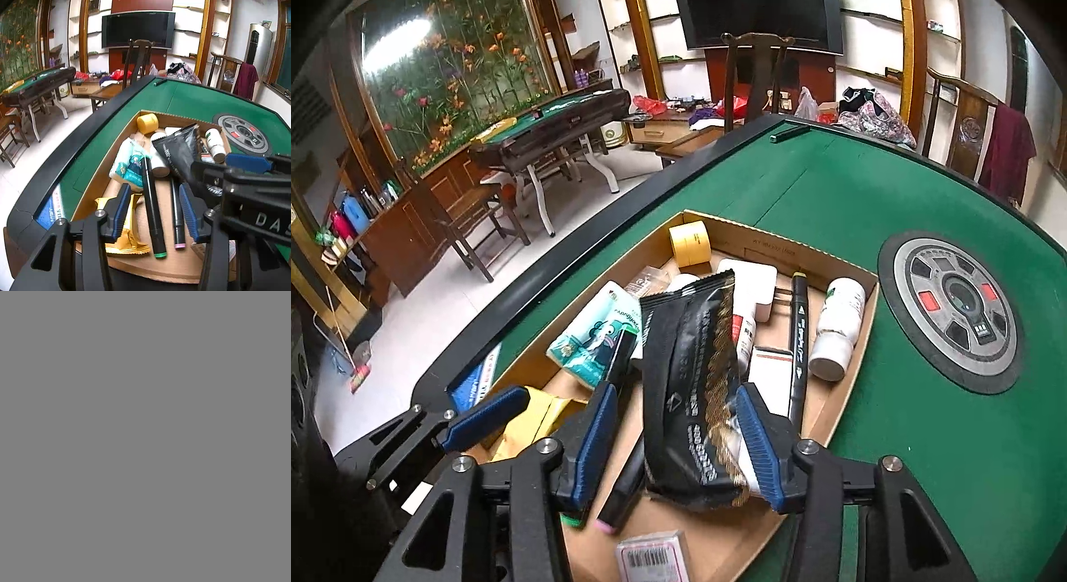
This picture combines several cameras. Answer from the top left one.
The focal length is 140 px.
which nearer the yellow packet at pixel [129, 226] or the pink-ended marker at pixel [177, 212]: The yellow packet.
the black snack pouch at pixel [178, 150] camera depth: 0.184 m.
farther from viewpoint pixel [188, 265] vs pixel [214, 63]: Pixel [214, 63].
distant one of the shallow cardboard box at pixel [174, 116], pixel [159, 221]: The shallow cardboard box at pixel [174, 116].
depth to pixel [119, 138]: 0.249 m.
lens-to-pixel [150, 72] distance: 1.866 m.
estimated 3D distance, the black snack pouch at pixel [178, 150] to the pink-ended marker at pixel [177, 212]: 0.085 m.
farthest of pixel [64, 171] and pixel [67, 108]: Pixel [67, 108].
